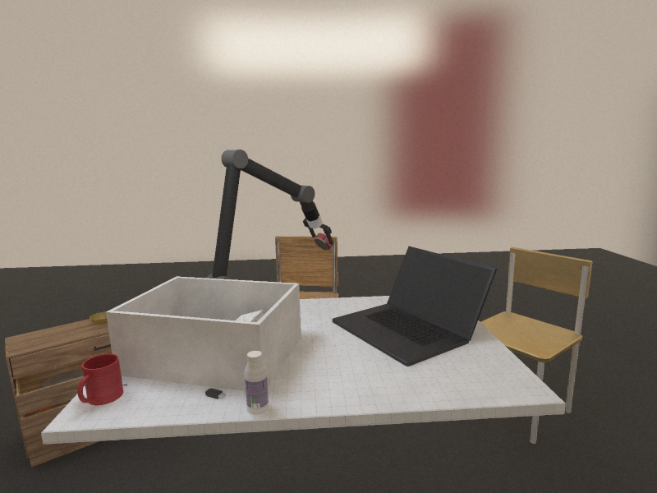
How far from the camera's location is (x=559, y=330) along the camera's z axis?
219.9 centimetres

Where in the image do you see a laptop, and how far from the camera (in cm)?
(424, 307), 134.4 cm

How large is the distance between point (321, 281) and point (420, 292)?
1.508 m

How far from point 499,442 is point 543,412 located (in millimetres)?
1333

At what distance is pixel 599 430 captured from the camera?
211.1cm

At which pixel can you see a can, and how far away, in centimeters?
(323, 241), 181.7 centimeters

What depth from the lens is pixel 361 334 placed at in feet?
4.063

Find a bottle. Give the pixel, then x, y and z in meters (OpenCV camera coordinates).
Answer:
(256,384), at (-0.150, 0.287, 0.871)

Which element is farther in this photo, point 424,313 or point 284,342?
point 424,313

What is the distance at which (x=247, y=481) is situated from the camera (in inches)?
71.91

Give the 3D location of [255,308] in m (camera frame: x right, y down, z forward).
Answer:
(-0.218, 0.186, 1.250)

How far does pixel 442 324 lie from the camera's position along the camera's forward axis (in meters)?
1.274

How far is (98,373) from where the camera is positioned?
0.915m

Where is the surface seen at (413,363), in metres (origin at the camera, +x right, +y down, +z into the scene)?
(0.219, 0.302, 1.076)

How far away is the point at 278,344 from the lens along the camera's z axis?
1058 mm

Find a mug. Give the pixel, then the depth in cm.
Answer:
(101, 380), 92.0 cm

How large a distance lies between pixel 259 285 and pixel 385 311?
445mm

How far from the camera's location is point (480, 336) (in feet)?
4.051

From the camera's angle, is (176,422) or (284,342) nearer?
(176,422)

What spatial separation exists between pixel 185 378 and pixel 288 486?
1.079 metres

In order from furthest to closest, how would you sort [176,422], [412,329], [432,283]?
[432,283] > [412,329] > [176,422]
